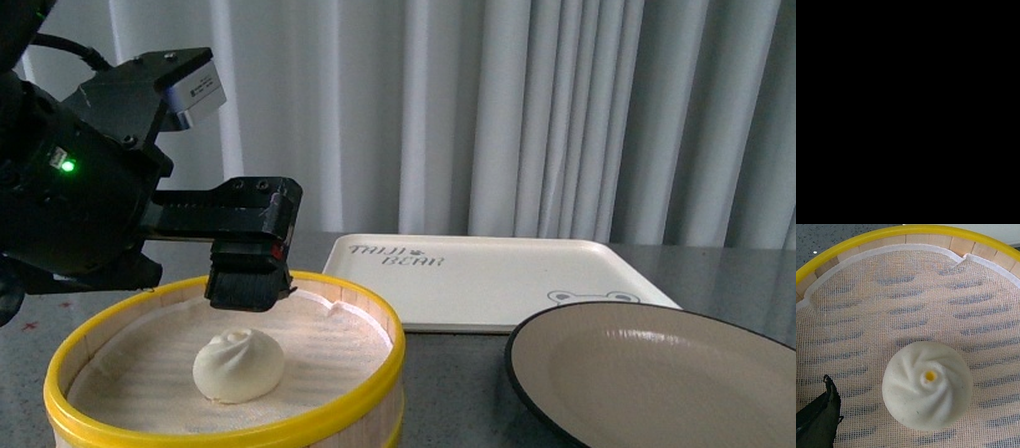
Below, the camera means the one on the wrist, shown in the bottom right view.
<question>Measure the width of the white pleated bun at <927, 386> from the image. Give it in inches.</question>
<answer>A gripper closing on the white pleated bun at <927, 386> needs an opening of about 2.1 inches.</answer>
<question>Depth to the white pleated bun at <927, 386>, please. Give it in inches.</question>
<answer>The distance from the camera to the white pleated bun at <927, 386> is 5.7 inches.</answer>
